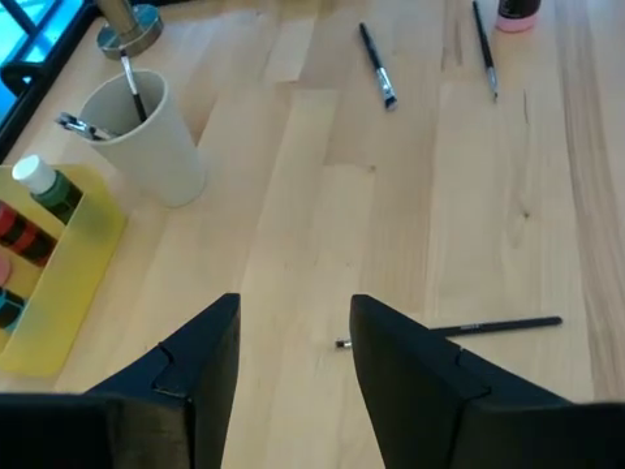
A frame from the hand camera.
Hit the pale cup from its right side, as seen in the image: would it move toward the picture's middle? No.
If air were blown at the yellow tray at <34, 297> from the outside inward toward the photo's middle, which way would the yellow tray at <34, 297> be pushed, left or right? Right.
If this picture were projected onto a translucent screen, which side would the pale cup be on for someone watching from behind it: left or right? Right.
